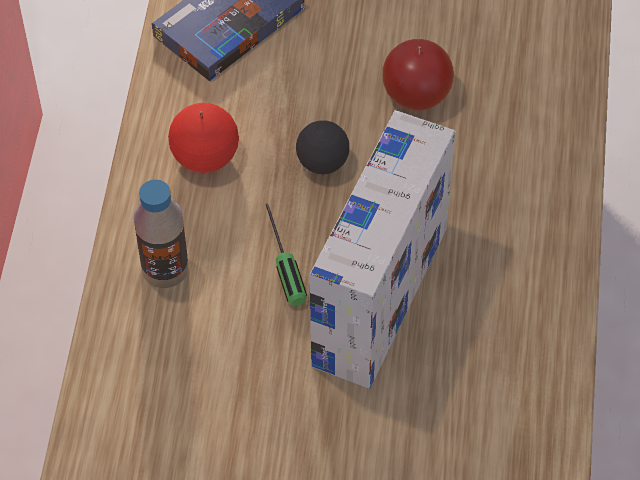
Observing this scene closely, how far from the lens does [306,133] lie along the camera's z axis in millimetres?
1938

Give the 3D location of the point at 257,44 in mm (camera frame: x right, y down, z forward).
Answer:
(-70, -218, 2070)

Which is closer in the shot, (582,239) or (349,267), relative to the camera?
(349,267)

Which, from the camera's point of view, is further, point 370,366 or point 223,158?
point 223,158

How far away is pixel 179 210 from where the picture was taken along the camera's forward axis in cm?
182.5

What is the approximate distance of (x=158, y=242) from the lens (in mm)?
1824

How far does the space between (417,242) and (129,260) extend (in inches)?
12.29

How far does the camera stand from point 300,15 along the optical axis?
6.871ft

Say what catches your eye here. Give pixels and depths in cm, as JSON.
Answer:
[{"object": "box", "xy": [380, 249], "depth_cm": 171.2}, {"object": "ball", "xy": [322, 147], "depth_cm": 192.7}]

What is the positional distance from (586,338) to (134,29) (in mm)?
1517

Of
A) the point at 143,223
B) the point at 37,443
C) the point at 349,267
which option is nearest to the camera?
the point at 349,267

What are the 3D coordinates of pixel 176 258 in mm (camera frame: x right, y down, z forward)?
(-144, 19, 1858)

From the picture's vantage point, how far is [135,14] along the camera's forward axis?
125.94 inches

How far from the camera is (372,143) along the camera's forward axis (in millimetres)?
1994

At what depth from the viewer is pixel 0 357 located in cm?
282.1

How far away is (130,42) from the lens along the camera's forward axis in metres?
3.164

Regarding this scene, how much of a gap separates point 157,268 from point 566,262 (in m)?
0.418

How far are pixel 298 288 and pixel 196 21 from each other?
367 mm
